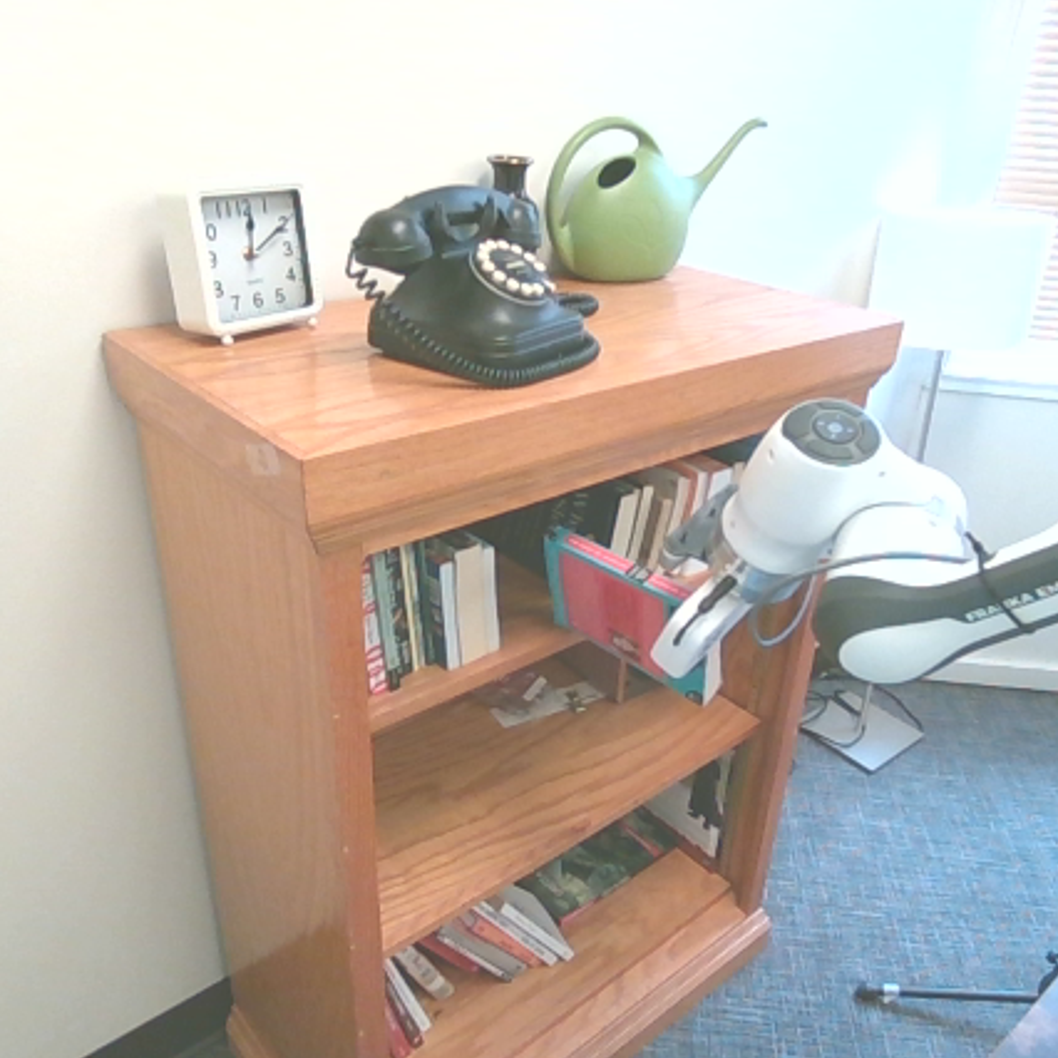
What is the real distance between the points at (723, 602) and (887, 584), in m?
0.171
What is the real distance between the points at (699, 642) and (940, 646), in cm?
20.2
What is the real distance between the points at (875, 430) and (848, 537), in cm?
8.2
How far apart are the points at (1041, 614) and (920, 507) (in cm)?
12.3
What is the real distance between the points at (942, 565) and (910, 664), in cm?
7.6
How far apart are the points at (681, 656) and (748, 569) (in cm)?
9.6
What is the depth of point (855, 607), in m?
0.703
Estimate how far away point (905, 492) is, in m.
0.739
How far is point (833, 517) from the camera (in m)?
0.751
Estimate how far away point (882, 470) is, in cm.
72.7
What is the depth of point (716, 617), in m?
0.837
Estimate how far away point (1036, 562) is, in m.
0.633
